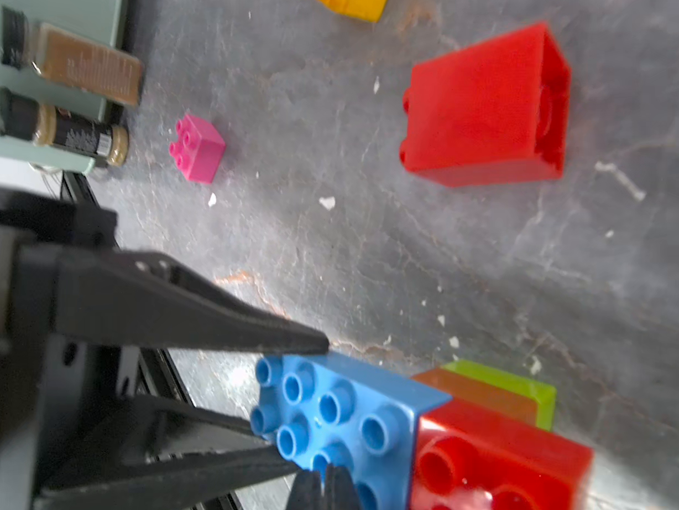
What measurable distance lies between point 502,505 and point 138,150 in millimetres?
404

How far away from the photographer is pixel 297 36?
0.211m

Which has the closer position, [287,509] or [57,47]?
[287,509]

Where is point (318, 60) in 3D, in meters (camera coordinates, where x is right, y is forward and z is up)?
(-0.012, 0.199, 0.094)

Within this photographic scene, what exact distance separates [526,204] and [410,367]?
73 millimetres

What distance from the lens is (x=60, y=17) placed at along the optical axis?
0.333 meters

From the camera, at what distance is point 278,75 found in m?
0.221

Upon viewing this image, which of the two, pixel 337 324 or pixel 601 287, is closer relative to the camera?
pixel 601 287

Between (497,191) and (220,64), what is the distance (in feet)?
0.718

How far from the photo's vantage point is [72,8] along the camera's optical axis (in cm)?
33.7

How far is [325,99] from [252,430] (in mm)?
150

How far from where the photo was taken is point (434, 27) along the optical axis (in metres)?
0.155

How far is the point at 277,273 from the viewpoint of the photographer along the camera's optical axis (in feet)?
0.703

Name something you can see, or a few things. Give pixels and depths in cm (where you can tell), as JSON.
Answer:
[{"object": "lime green brick", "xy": [517, 390]}, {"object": "loose red brick", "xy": [484, 110], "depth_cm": 10.8}, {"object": "small pink brick", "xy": [199, 148], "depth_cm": 24.6}]

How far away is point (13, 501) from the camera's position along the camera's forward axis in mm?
84

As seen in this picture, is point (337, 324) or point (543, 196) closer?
point (543, 196)

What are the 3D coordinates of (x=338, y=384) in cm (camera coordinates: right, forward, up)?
(-0.1, 10.5, -3.5)

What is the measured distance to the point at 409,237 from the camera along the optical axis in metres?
0.158
